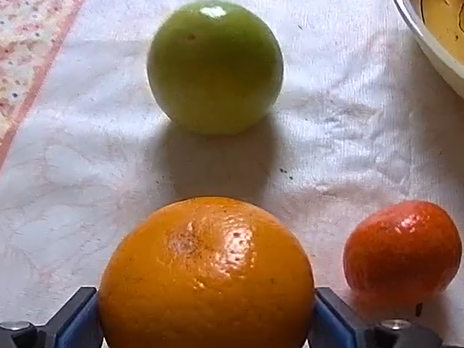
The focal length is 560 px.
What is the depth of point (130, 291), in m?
0.120
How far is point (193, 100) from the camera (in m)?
0.211
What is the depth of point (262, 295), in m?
0.116
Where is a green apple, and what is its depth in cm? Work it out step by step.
Position in the image: (215, 62)
Edges: (147, 67), (282, 67)
Apparent size = 282 - 147 = 135 px
Actual size ≈ 5.3 cm
Depth = focal length * actual size / apparent size = 560 * 5.3 / 135 = 22.0 cm
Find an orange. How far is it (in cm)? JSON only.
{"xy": [207, 292], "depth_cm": 11.5}
